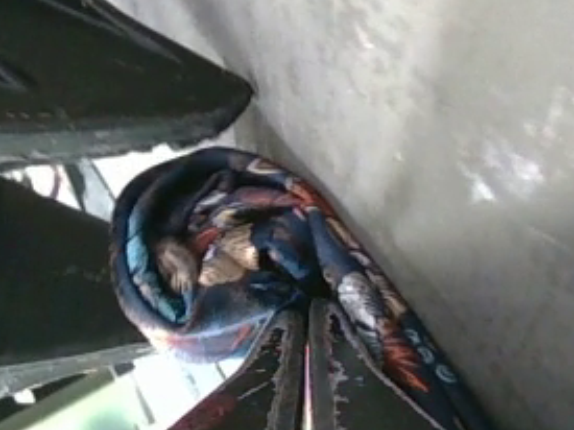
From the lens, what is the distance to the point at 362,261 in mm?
128

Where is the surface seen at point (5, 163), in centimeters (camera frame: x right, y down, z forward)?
(-4.3, -0.8, 12.6)

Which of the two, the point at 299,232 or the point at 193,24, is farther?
the point at 193,24

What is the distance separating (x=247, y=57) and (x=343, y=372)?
5.9cm

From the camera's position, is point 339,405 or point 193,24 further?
point 193,24

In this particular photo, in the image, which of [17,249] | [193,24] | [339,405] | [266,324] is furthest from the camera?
[17,249]

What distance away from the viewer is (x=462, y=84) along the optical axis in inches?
3.27

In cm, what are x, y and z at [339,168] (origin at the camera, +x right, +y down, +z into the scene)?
(0.8, -0.7, 12.4)

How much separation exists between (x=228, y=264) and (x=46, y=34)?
49 millimetres

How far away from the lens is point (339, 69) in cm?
10.8

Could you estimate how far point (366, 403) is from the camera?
95mm

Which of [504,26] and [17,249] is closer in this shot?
[504,26]

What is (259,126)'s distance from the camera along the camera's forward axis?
0.492ft

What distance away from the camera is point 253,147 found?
160 millimetres

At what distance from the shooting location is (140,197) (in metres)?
0.14

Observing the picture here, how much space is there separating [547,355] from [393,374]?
29 millimetres

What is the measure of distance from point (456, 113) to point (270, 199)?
0.06 meters

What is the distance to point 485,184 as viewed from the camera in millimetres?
88

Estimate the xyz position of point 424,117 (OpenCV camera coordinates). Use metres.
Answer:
(0.016, -0.011, 0.093)

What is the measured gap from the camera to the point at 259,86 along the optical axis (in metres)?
0.14

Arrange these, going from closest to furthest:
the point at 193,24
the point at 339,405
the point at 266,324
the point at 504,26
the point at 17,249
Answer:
1. the point at 504,26
2. the point at 339,405
3. the point at 266,324
4. the point at 193,24
5. the point at 17,249

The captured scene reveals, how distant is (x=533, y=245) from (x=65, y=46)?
8.6 centimetres
